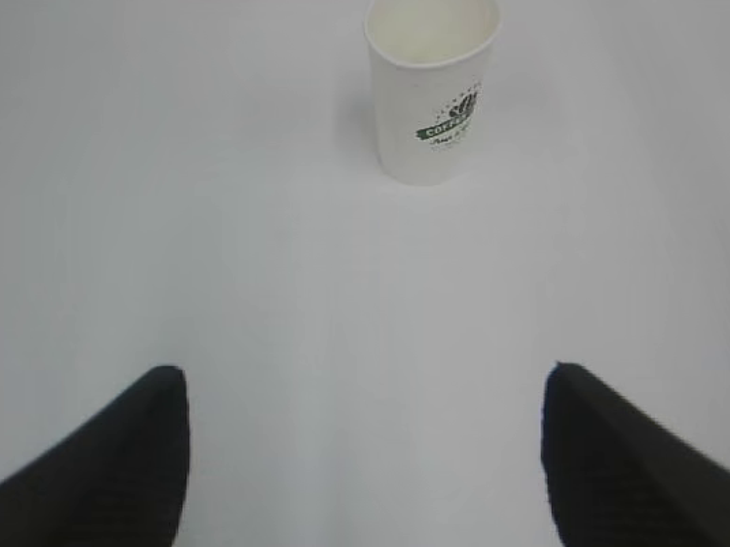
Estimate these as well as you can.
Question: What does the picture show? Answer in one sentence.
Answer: A white paper cup with a printed coffee logo stands on a plain, pale surface, with two dark gripper fingers reaching in from the lower corners.

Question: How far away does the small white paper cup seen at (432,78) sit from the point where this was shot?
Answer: 14.7 inches

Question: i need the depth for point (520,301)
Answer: 16.3 inches

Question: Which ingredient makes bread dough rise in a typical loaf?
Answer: Yeast

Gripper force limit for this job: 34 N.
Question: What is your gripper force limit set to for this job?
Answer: 34 N

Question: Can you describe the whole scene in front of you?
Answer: I see a smooth, light grey surface that is mostly bare. A single white paper cup with a dark printed design stands near the top of the view. The two dark fingers of my gripper are visible at the bottom left and bottom right.

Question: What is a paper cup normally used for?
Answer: It is normally used for holding a drink.

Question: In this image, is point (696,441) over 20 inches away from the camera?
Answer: no

